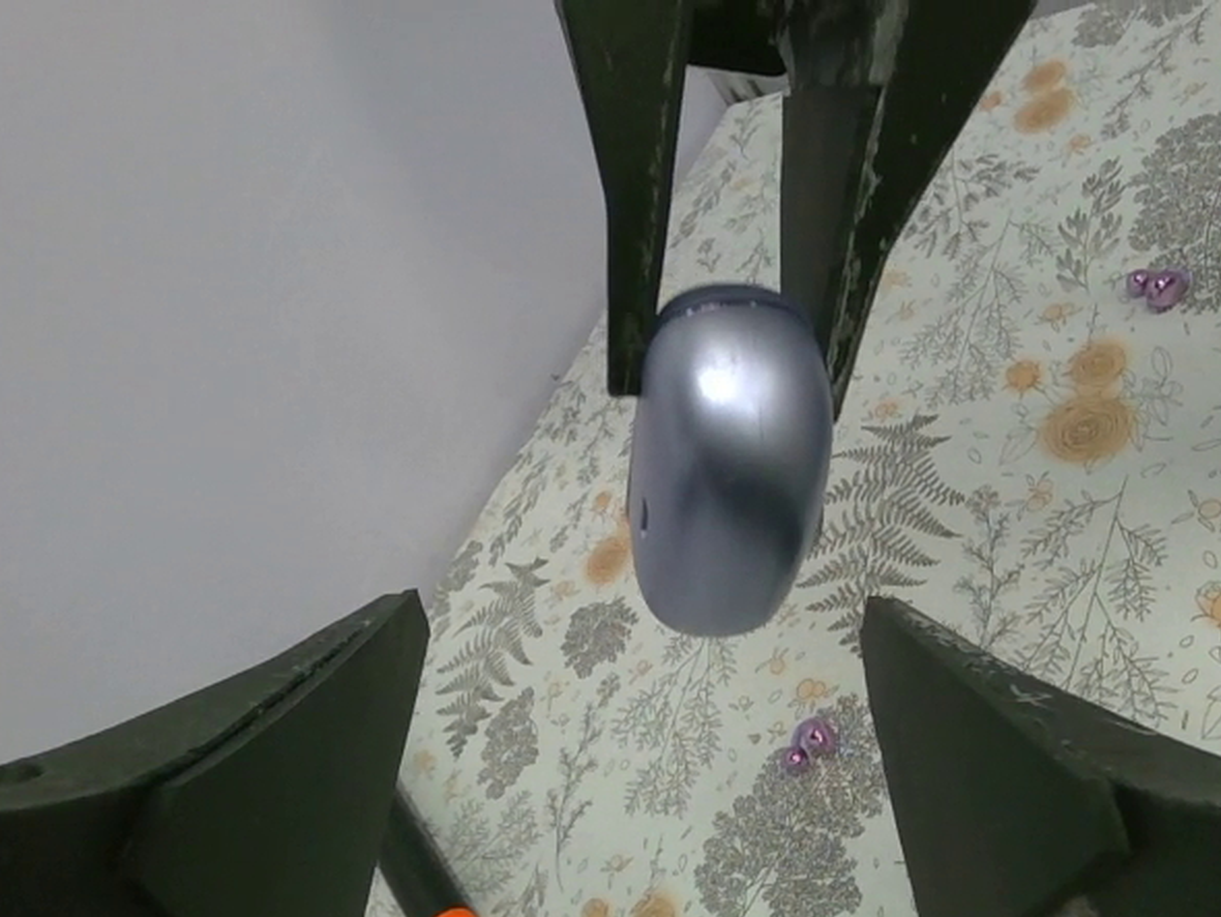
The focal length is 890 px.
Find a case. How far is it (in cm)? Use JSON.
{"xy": [729, 466], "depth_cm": 12.3}
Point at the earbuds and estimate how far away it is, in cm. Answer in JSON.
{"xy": [816, 737], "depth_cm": 43.9}
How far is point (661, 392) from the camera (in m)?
0.129
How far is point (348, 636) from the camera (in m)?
0.120
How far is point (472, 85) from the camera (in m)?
0.714
